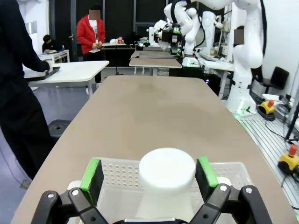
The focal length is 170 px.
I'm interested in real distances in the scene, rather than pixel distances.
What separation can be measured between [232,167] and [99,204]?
0.26 metres

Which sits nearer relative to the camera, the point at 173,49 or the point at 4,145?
the point at 173,49

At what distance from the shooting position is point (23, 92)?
77.6 cm

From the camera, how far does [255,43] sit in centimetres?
67.9

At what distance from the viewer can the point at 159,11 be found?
4.09m

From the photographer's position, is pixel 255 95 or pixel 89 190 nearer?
pixel 89 190

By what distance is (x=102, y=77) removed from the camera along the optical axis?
378.8cm

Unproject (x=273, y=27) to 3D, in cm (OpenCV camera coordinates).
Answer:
(253.0, -177.5, 239.7)

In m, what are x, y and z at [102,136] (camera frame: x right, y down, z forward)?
(-0.130, 0.062, 0.466)

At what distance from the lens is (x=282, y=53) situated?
2.30 meters

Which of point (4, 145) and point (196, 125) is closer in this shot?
point (196, 125)

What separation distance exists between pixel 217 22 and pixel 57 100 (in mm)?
3355

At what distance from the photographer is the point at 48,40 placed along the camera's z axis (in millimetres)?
3612

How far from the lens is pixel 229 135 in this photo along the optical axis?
49.2 centimetres

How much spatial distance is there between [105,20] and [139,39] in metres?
1.22

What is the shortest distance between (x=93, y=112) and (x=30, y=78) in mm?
786

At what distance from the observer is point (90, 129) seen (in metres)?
0.49
